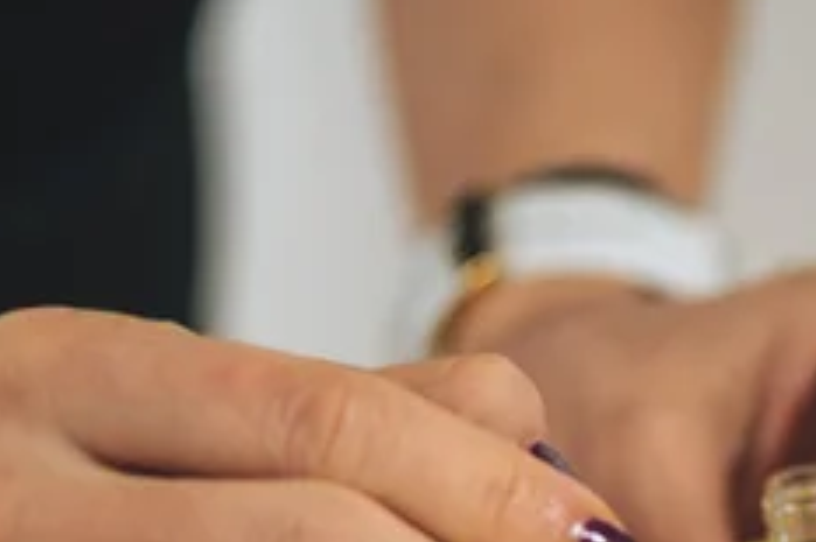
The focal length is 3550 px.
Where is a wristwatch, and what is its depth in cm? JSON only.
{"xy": [558, 246], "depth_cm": 83.4}
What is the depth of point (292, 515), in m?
0.560
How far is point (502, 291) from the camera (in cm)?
81.6
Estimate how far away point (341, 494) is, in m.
0.564
